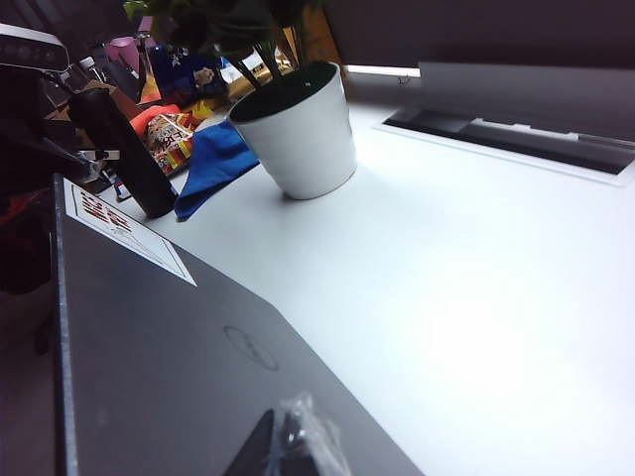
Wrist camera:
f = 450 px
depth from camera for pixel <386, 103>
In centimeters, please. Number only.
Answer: 80.0
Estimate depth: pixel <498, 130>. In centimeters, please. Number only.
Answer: 58.7
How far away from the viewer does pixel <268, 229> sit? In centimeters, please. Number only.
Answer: 60.7
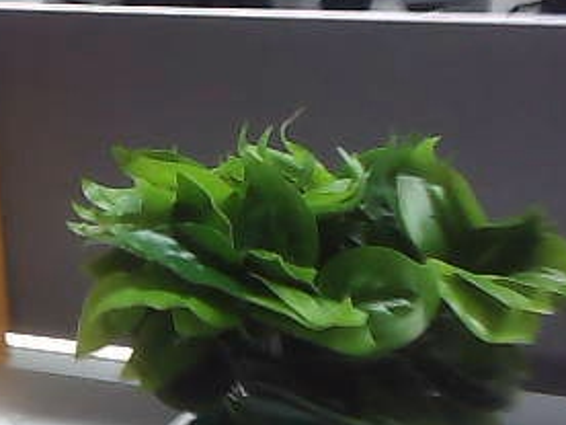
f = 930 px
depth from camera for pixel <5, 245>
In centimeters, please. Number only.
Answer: 86.3
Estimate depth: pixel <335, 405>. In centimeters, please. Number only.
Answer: 42.6
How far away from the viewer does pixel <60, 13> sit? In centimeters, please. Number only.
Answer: 75.9
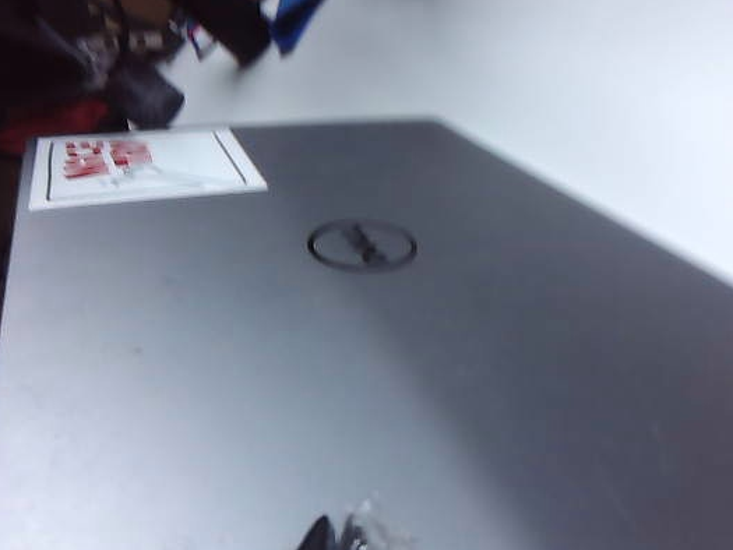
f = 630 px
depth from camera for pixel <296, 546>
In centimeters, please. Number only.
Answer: 9.3
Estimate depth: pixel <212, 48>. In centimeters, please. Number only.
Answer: 88.3
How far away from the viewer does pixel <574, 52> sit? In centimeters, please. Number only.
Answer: 36.9
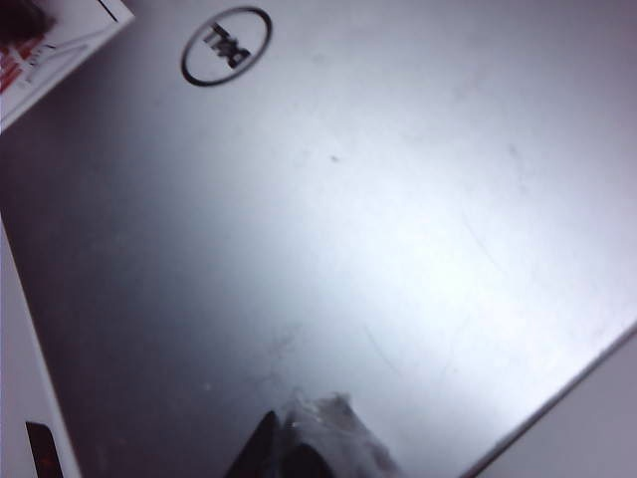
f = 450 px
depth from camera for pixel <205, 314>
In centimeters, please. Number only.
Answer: 13.0
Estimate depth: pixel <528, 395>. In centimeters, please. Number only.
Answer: 11.0
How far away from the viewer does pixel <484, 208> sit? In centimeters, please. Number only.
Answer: 12.9
